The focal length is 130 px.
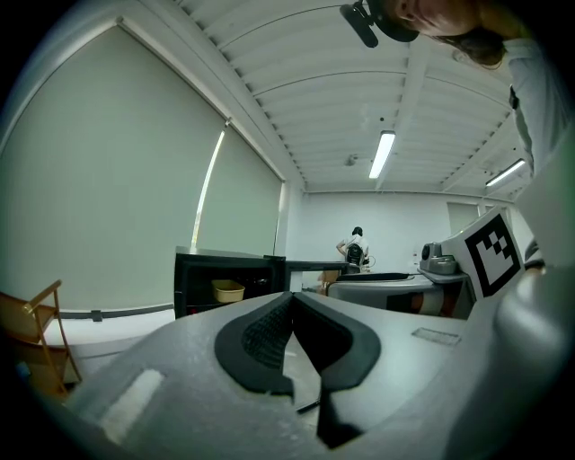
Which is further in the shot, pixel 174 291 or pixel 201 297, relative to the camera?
pixel 201 297

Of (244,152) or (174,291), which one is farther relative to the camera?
(244,152)

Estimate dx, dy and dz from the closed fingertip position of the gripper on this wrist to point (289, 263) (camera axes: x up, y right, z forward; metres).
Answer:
(-0.089, -0.008, 0.409)

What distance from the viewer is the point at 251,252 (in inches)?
83.08

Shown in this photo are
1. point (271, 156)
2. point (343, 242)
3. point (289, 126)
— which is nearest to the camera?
point (289, 126)

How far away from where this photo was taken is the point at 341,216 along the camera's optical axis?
355.3 cm

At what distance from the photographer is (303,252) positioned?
145.37 inches

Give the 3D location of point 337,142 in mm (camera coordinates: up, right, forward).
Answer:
(1502, 841, 2100)

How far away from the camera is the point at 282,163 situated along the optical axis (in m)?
2.536

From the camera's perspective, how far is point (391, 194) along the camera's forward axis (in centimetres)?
318.4

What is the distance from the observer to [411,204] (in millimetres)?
2943

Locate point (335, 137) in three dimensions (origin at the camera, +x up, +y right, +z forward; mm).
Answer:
(1526, 781, 2008)

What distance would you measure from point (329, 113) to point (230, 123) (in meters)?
1.356

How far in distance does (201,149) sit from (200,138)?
0.120 m

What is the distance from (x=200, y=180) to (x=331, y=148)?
225.0cm

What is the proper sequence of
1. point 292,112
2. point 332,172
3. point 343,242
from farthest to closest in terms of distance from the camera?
1. point 332,172
2. point 343,242
3. point 292,112

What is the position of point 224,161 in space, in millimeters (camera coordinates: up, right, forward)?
(808, -800, 1470)

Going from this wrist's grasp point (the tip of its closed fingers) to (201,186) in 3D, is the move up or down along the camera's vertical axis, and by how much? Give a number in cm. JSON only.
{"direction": "up", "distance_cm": 47.6}

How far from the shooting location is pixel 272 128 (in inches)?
74.52

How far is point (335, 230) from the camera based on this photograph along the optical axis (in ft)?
11.606

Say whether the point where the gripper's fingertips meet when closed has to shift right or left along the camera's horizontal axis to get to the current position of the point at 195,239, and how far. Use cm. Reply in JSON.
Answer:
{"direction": "left", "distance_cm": 95.3}

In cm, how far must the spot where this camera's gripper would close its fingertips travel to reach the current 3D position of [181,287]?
37.7

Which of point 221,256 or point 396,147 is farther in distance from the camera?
point 396,147

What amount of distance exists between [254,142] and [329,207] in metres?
2.594

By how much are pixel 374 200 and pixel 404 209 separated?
885mm

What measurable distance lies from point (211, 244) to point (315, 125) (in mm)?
2237

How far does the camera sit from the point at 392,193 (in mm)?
3176
